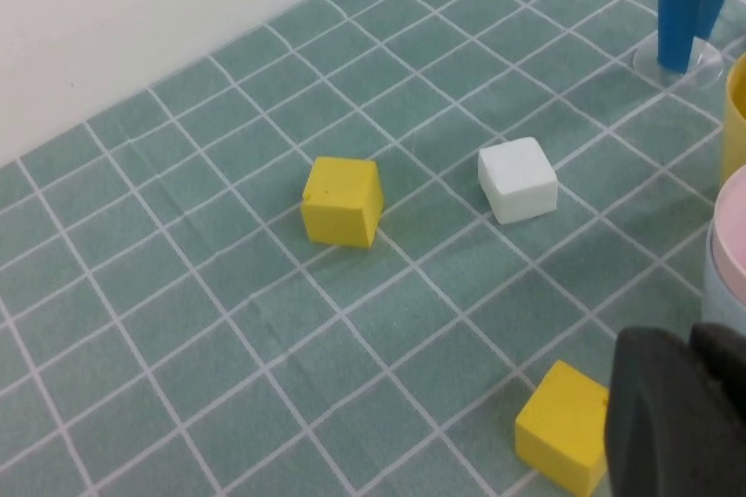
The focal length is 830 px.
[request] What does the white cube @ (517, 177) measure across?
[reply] 0.038 metres.
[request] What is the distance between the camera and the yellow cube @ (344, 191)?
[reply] 0.456 metres.
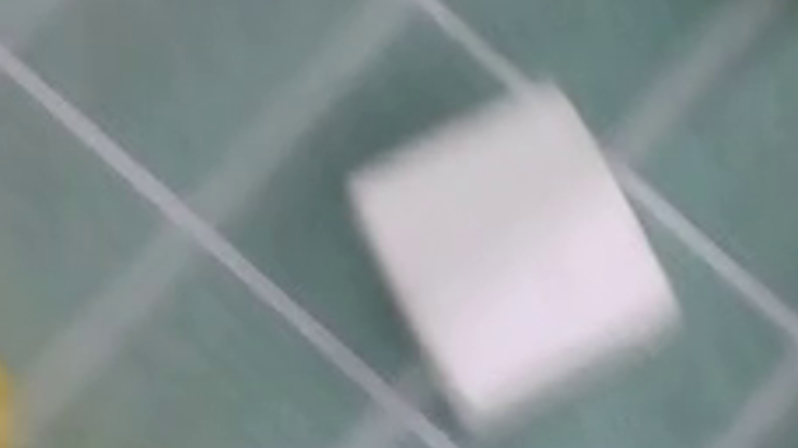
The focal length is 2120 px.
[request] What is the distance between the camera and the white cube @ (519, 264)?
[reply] 0.298 metres.
